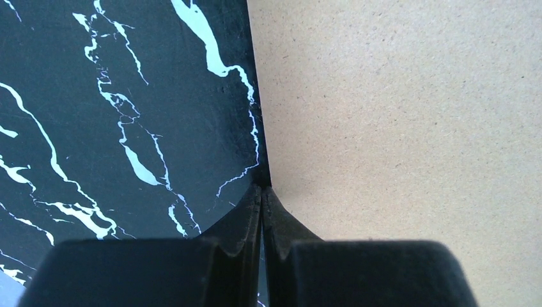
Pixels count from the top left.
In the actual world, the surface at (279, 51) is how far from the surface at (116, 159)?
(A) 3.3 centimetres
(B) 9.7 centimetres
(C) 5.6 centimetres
(B) 9.7 centimetres
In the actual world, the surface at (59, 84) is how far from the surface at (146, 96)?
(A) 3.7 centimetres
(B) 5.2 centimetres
(A) 3.7 centimetres
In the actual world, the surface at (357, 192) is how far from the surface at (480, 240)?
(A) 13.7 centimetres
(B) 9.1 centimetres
(B) 9.1 centimetres
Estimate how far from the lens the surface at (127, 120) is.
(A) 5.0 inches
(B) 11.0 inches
(A) 5.0 inches
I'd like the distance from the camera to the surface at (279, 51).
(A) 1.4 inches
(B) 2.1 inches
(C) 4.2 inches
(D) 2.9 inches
(C) 4.2 inches
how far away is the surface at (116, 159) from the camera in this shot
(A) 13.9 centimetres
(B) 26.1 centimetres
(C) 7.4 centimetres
(A) 13.9 centimetres
